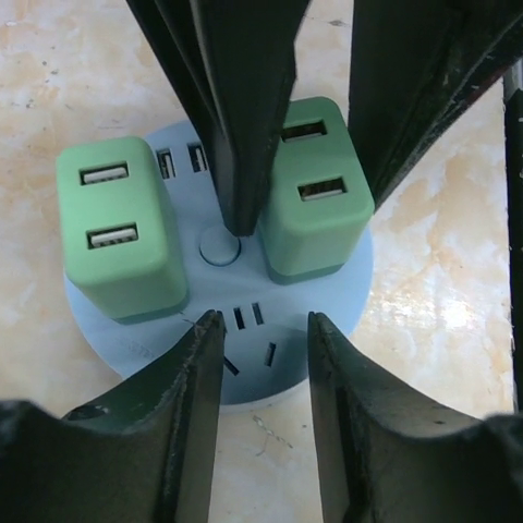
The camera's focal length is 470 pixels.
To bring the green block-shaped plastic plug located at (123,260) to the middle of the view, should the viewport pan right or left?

Left

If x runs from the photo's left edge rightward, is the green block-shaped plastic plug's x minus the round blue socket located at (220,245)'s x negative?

Yes

